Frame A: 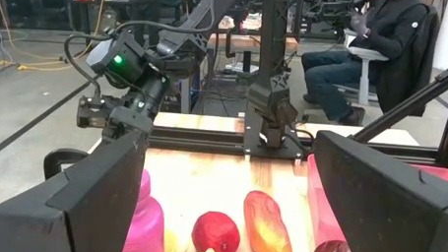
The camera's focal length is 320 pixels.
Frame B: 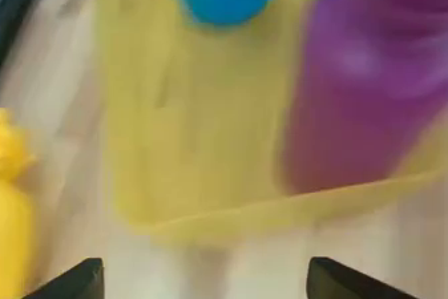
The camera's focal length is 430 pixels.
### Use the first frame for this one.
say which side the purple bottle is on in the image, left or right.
left

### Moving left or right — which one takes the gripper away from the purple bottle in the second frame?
left

